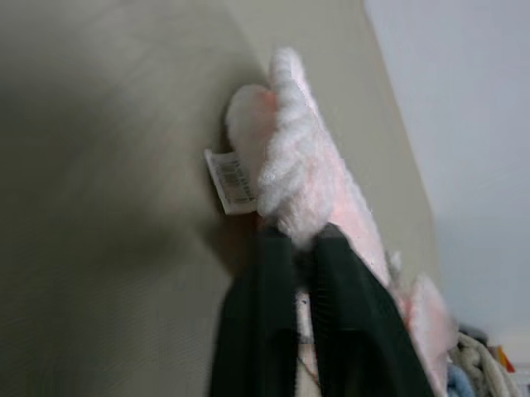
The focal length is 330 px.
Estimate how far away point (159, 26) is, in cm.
11.0
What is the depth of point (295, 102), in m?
0.121
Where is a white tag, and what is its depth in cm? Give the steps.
Position in the image: (233, 181)
Endpoints: (218, 153), (243, 214)
Size in pixels = sqrt((243 - 218)^2 + (214 - 153)^2) = 66 px
True size ≈ 2.5 cm
Distance = focal length * true size / size in pixels = 330 * 2.5 / 66 = 12.5 cm
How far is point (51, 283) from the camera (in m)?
0.070
